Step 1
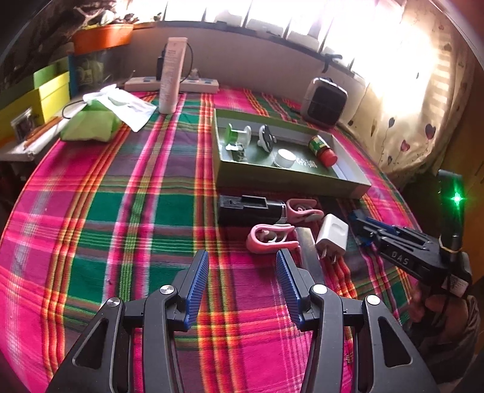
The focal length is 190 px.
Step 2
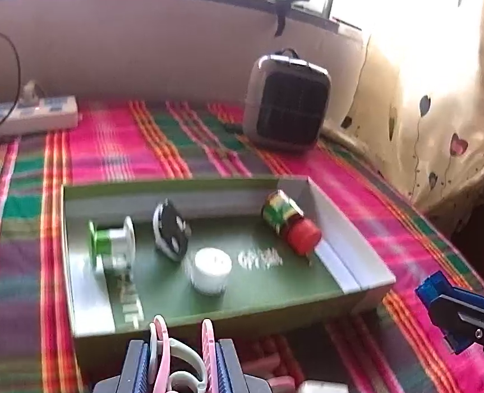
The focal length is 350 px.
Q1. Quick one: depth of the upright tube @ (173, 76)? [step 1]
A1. 0.241 meters

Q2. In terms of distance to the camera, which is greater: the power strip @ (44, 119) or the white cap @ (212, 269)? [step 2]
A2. the power strip

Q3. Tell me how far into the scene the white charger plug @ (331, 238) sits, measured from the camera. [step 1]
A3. 0.172 meters

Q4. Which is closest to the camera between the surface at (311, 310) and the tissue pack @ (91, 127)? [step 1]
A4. the surface at (311, 310)

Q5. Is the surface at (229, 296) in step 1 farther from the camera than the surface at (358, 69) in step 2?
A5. no

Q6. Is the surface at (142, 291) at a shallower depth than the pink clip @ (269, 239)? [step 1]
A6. yes

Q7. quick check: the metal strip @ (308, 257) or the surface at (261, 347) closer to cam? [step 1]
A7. the surface at (261, 347)

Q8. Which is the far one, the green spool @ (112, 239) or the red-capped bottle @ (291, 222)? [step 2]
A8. the red-capped bottle

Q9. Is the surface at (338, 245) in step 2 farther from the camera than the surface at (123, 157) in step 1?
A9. yes

